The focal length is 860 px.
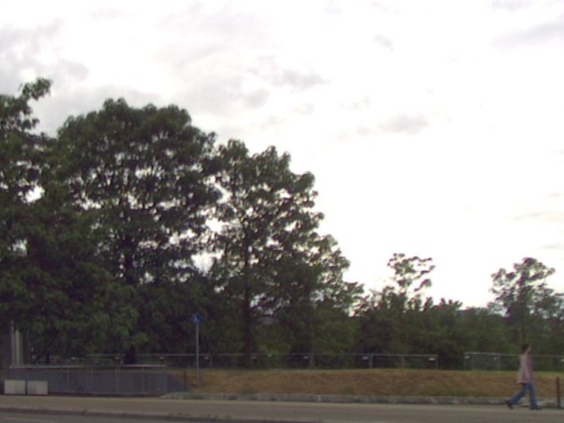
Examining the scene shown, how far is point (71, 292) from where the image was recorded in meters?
30.0

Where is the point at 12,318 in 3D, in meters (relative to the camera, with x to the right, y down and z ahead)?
(-9.05, 3.42, 28.25)

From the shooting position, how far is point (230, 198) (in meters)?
45.3

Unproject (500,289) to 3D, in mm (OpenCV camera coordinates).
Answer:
(13534, 5057, 59845)

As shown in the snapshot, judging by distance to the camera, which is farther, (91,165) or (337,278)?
(337,278)

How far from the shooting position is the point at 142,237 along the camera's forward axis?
40.1 meters

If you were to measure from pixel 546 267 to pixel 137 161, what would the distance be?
3100 cm

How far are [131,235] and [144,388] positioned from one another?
7.94m

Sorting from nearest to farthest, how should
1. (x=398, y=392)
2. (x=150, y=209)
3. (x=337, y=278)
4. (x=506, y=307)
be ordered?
(x=398, y=392) → (x=150, y=209) → (x=337, y=278) → (x=506, y=307)

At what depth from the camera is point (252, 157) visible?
1838 inches

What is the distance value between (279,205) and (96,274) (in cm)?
1475

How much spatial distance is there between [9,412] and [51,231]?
33.2ft

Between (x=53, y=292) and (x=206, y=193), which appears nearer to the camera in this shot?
(x=53, y=292)

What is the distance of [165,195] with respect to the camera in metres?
43.0

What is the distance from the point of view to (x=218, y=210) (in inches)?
1763

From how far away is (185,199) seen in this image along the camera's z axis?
42.6 m

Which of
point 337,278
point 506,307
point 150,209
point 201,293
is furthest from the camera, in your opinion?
point 506,307

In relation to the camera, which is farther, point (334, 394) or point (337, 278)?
point (337, 278)

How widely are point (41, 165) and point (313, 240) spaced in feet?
91.5

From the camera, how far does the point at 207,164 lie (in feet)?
143

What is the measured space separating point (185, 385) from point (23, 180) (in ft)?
33.3

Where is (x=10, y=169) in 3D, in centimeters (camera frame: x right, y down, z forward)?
(-906, -151, 2846)

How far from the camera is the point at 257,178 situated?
4561 centimetres
